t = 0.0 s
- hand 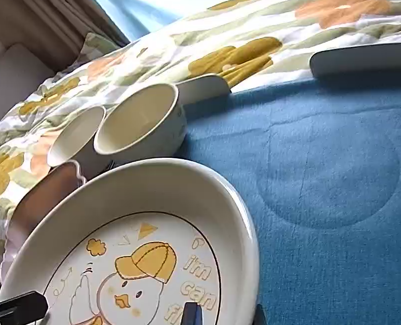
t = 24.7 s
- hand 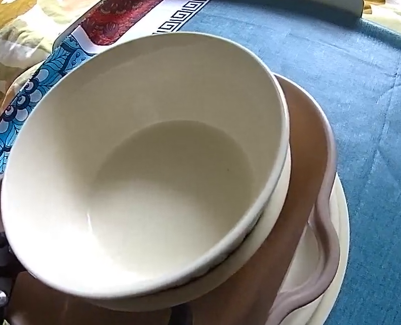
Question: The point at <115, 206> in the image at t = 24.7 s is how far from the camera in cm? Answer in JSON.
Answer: {"estimate_cm": 14}

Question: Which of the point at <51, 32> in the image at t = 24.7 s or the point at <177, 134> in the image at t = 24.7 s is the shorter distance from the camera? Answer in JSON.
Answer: {"estimate": "point at <177, 134> in the image at t = 24.7 s"}

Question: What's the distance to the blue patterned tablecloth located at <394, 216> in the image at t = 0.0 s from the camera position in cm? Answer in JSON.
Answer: {"estimate_cm": 20}

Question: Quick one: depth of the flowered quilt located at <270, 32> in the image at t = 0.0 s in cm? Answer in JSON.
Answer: {"estimate_cm": 84}

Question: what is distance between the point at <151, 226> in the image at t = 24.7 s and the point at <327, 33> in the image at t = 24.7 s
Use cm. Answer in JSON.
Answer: {"estimate_cm": 26}

